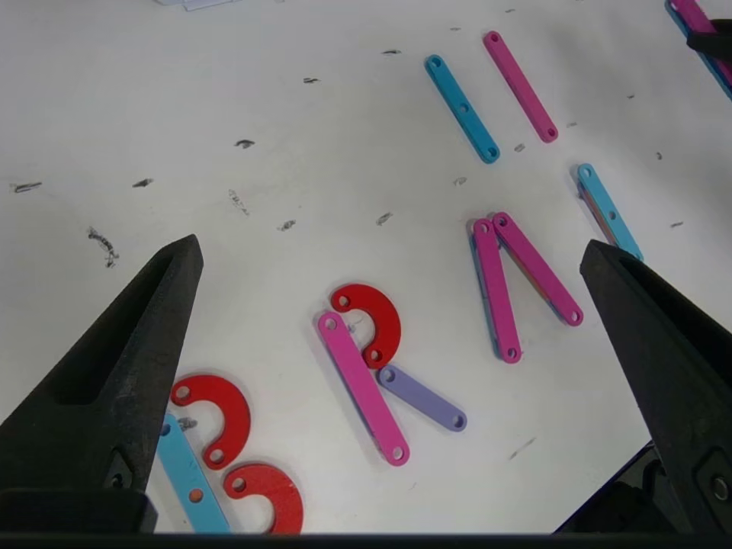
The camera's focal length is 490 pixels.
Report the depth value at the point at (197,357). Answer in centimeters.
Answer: 35.6cm.
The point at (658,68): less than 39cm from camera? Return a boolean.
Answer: False
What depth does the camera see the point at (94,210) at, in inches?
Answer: 13.9in.
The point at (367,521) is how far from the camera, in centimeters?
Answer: 37.5cm.
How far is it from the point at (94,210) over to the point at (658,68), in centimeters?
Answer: 63.1cm.
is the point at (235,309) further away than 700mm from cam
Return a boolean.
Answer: False
